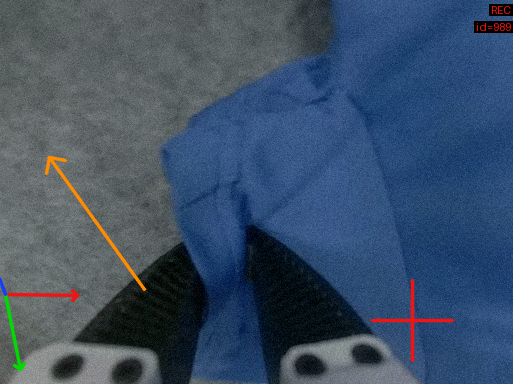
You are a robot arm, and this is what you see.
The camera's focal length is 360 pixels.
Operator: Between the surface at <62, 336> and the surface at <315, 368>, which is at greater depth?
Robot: surface at <62, 336>
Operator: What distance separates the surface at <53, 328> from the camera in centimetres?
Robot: 14.0
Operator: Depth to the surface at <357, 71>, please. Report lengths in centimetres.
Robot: 9.4
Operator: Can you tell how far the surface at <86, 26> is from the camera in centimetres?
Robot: 9.2
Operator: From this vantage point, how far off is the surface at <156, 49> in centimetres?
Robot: 9.4
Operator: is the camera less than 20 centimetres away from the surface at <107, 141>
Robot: yes
